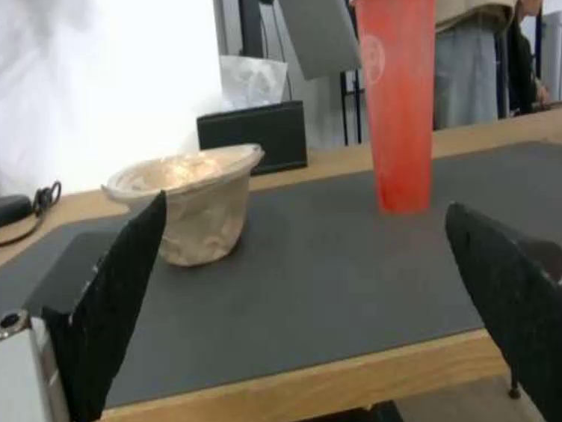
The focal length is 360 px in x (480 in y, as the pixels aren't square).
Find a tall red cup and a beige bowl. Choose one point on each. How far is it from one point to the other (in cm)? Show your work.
Tall red cup: at (395, 7), depth ≈ 33.1 cm
Beige bowl: at (206, 182), depth ≈ 28.1 cm
Difference in the image plane ≈ 20.5 cm
Depth difference = 33.1 - 28.1 = 5.0 cm
Distance = √(difference in the image plane² + depth difference²) = √(20.5² + 5.0²) = 21.1 cm
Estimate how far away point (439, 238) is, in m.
0.323
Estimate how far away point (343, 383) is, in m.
0.210
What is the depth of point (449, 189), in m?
0.438
